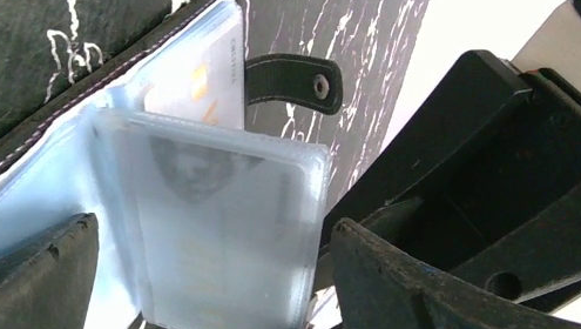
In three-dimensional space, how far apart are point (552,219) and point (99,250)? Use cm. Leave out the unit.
13.0
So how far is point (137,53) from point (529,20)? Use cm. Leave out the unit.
60.2
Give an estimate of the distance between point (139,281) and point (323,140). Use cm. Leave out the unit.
23.8
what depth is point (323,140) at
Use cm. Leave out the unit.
38.6
